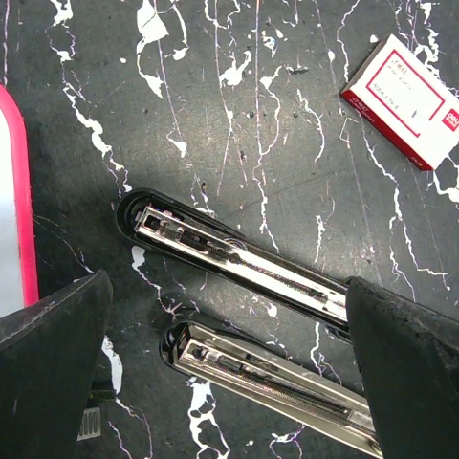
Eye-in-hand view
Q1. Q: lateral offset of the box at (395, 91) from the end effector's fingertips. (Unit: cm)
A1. 9.1 cm right

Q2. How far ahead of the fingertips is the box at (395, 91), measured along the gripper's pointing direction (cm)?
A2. 12.0 cm

